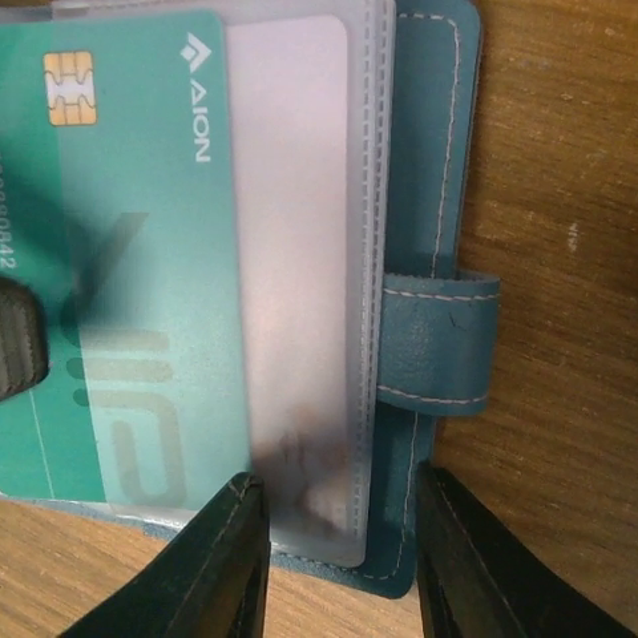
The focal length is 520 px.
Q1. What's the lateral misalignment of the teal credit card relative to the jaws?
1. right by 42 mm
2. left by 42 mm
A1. 2

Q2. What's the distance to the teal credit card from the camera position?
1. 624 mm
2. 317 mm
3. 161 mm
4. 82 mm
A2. 4

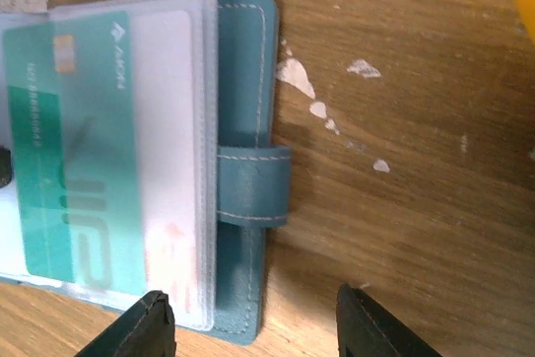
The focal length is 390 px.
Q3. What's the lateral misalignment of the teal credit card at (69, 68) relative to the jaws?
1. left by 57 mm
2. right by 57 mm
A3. 1

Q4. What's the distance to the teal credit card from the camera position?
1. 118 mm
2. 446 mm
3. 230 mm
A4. 1

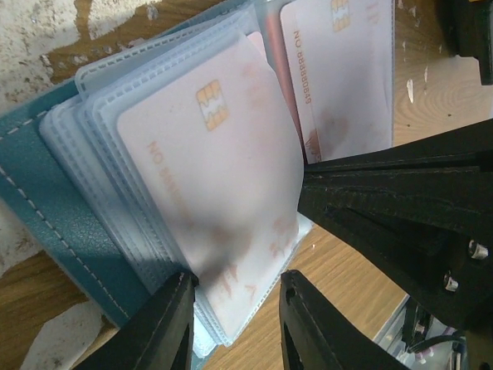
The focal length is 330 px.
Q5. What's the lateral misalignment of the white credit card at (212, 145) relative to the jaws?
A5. Left by 7 mm.

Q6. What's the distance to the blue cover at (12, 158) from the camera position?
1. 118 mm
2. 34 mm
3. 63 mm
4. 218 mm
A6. 3

